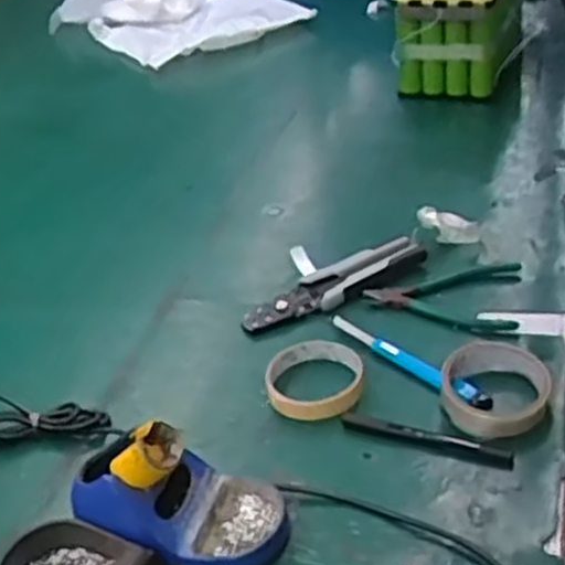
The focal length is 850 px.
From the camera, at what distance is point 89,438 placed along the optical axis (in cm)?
70.8

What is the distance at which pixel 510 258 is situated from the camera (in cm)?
83.6

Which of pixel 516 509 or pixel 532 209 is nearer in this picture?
pixel 516 509

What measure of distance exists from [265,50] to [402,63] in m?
0.288

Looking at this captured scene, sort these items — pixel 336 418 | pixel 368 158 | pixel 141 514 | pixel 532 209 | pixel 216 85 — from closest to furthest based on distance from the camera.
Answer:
pixel 141 514 < pixel 336 418 < pixel 532 209 < pixel 368 158 < pixel 216 85

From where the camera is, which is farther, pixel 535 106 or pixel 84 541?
pixel 535 106

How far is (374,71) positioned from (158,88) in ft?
1.062

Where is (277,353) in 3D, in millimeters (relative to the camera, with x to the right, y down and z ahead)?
(-4, 62, 742)

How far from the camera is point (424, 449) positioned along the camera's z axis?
0.651 m

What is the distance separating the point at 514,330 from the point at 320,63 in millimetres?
686

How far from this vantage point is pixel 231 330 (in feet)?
2.650

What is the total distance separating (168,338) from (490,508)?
1.165ft

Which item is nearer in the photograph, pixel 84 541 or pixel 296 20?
pixel 84 541

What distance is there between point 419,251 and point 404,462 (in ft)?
0.864

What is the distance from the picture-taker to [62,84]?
1.365 metres

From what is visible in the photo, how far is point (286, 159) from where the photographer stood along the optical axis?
1.046 m

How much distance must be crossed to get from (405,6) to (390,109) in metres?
0.135

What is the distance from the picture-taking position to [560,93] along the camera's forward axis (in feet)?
4.007

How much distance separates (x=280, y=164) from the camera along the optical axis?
1.041m

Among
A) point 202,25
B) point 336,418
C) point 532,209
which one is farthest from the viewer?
point 202,25

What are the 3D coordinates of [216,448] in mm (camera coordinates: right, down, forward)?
(-51, 131, 675)

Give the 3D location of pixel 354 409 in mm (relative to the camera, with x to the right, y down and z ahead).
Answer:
(59, 104, 692)

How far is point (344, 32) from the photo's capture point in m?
1.405
